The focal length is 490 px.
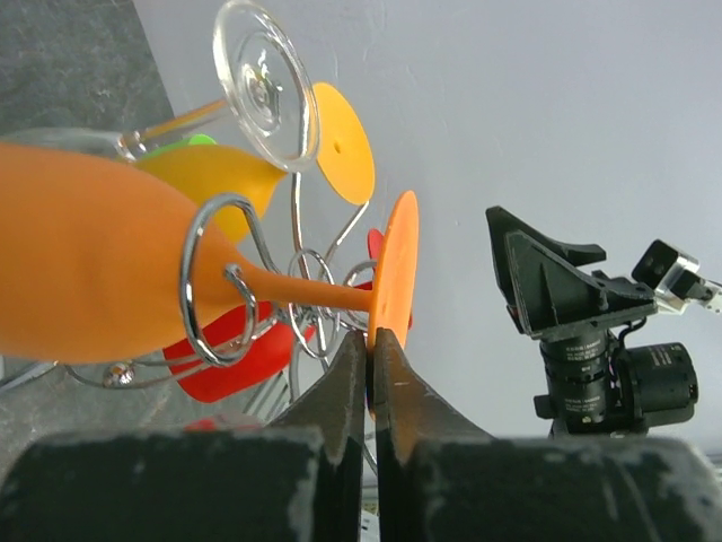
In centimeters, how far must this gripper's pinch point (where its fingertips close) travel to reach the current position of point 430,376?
71.8

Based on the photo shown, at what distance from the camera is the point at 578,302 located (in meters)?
0.372

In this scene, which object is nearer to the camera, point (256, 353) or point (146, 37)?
point (256, 353)

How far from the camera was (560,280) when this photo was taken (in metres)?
0.369

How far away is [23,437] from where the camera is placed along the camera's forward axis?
423 mm

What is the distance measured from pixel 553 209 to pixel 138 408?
0.601 metres

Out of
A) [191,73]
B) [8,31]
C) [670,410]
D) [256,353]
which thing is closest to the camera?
[256,353]

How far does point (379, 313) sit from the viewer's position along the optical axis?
13.8 centimetres

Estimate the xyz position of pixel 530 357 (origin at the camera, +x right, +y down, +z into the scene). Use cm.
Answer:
(27.9, 14.2, 78.8)

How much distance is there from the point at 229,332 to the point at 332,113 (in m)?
0.167

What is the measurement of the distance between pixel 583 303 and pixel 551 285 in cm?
3.0

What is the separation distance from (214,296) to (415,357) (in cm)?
70.3

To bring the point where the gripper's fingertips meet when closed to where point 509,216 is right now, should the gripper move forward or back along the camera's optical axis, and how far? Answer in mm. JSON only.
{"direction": "forward", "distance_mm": 255}

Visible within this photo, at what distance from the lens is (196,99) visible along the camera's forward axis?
0.752 m

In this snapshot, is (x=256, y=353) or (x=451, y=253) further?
(x=451, y=253)

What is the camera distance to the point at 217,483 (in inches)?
1.23

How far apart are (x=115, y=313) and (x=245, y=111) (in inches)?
3.50

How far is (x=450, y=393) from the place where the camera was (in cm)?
84.2

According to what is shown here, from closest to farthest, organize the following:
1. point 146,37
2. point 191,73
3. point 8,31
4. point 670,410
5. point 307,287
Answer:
point 307,287 → point 670,410 → point 8,31 → point 146,37 → point 191,73

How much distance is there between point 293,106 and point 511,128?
52.6 cm

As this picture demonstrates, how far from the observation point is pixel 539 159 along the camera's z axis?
68.0 centimetres

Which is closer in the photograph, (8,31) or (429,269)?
(8,31)

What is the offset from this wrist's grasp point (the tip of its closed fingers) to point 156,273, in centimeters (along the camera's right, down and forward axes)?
(-6.7, -1.8, 0.3)

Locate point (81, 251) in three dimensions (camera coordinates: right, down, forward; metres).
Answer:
(-0.084, -0.006, 0.148)

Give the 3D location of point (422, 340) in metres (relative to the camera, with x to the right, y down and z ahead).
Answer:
(0.104, 0.117, 0.817)

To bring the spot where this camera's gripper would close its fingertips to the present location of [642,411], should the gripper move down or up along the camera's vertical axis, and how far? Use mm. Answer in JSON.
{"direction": "down", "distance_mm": 101}

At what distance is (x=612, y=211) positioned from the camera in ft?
2.241
